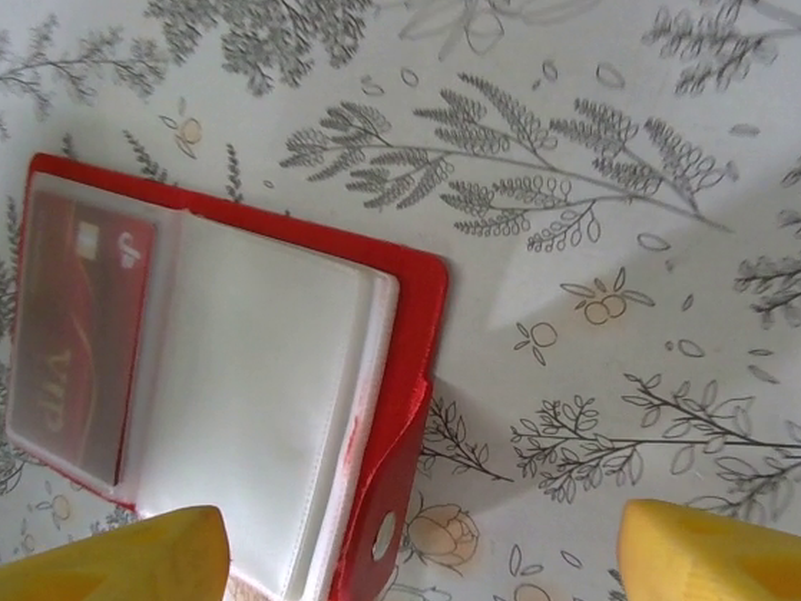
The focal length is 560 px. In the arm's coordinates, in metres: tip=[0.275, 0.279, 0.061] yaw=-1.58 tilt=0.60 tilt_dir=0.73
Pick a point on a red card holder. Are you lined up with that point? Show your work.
Red card holder: pixel (370, 548)
Where the gripper would land if lowered vertically: (500, 462)
Error right in the picture ≈ -0.027 m
Error up in the picture ≈ -0.018 m
Picture right, in the arm's axes = (cos(yaw), sin(yaw)) = (cos(-1.58), sin(-1.58)) = (-0.009, -1.000)
Picture up, in the arm's axes = (-sin(yaw), cos(yaw)) = (1.000, -0.009)
Move = error right · picture right + error up · picture up = -0.027 · (-0.009, -1.000) + (-0.018) · (1.000, -0.009) = (-0.018, 0.027) m
Target = tip + move = (0.275, 0.279) + (-0.018, 0.027) = (0.257, 0.306) m
Length of the move = √((-0.018)² + 0.027²) = 0.032 m
Lined up (within 0.02 m)? 0.032 ≥ 0.02, so no
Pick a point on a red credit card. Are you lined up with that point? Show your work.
Red credit card: pixel (86, 257)
Where the gripper would land if lowered vertically: (500, 462)
Error right in the picture ≈ -0.129 m
Error up in the picture ≈ 0.056 m
Picture right, in the arm's axes = (cos(yaw), sin(yaw)) = (cos(-1.58), sin(-1.58)) = (-0.009, -1.000)
Picture up, in the arm's axes = (-sin(yaw), cos(yaw)) = (1.000, -0.009)
Move = error right · picture right + error up · picture up = -0.129 · (-0.009, -1.000) + 0.056 · (1.000, -0.009) = (0.057, 0.128) m
Target = tip + move = (0.275, 0.279) + (0.057, 0.128) = (0.332, 0.407) m
Length of the move = √(0.057² + 0.128²) = 0.140 m
Lined up (within 0.02 m)? 0.140 ≥ 0.02, so no
